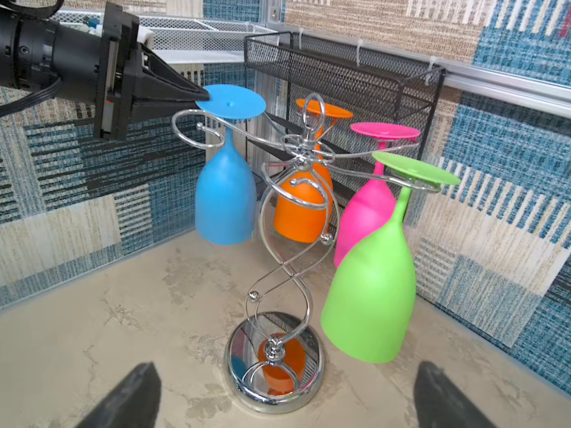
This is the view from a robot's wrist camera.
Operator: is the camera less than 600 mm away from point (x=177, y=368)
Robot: Yes.
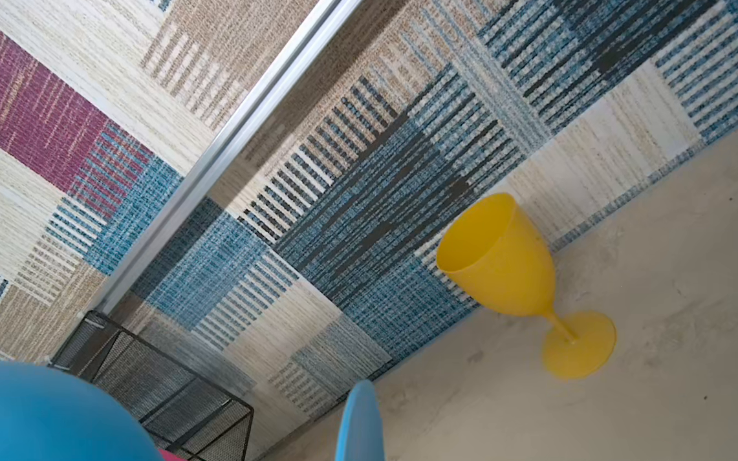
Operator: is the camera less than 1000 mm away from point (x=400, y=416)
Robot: Yes.
